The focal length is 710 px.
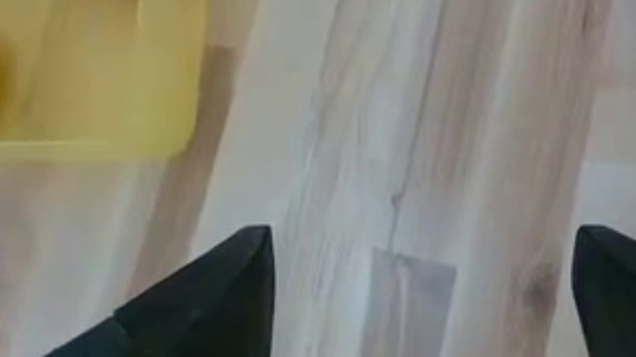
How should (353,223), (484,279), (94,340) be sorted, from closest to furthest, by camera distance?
(94,340), (484,279), (353,223)

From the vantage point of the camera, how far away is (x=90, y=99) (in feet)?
1.300

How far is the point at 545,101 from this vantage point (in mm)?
312

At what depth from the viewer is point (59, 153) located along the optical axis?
354 mm

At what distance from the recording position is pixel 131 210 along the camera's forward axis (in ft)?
1.231

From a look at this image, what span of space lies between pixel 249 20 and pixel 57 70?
0.391 feet

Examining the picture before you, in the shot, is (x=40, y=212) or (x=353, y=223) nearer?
(x=353, y=223)

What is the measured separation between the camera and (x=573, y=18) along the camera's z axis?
1.029 ft

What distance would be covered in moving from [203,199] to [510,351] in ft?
0.543

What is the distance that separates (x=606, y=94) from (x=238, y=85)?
0.592 ft

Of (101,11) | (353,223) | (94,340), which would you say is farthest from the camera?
(101,11)

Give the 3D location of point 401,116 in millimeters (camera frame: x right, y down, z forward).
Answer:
(40, -30, 334)

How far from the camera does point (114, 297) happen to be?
1.213 feet

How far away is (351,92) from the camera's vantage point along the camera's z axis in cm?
34.5

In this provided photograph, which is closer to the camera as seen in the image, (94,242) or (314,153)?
(314,153)

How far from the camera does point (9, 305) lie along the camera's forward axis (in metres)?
0.390

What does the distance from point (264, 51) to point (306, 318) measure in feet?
0.449

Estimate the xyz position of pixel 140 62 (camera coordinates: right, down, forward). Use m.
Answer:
(-0.078, -0.052, 0.315)

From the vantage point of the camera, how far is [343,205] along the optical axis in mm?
337

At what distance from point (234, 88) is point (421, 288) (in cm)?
14.1

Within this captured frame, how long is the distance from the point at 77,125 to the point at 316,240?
0.511 feet

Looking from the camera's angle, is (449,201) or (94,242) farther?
(94,242)

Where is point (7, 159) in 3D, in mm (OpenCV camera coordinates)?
(-168, -11, 393)
